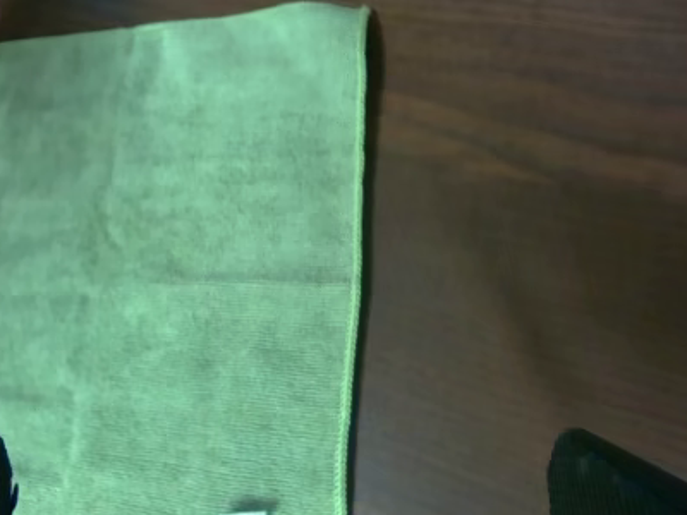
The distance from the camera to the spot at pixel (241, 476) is 10.0 inches.
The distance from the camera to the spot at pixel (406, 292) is 10.4 inches.
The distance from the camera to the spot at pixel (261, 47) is 12.4 inches.
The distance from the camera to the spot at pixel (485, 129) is 10.9 inches.
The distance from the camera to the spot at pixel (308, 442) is 9.9 inches.
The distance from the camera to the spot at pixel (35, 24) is 14.1 inches.
